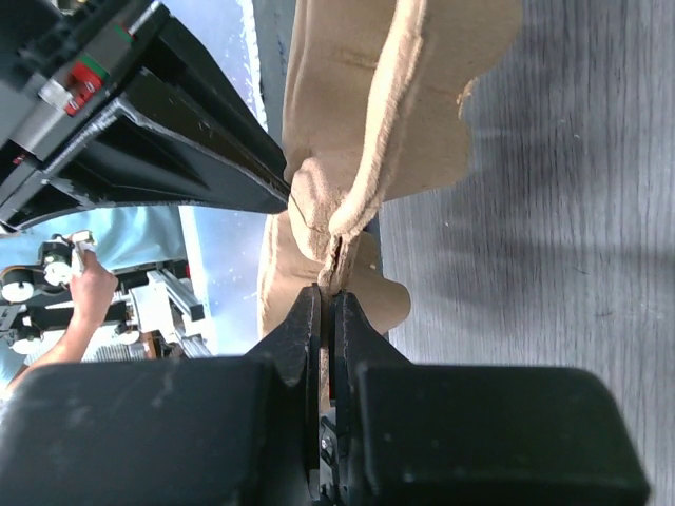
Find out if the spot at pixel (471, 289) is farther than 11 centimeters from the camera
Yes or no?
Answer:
yes
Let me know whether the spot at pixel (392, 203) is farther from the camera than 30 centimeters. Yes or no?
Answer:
no
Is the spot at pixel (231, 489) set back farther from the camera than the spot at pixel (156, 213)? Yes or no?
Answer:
no
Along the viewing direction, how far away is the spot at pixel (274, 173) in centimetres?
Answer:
about 18.1 centimeters
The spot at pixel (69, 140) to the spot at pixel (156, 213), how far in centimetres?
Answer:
about 94.4 centimeters
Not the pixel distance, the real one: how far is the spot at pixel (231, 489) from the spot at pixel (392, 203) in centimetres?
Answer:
about 22.0 centimeters
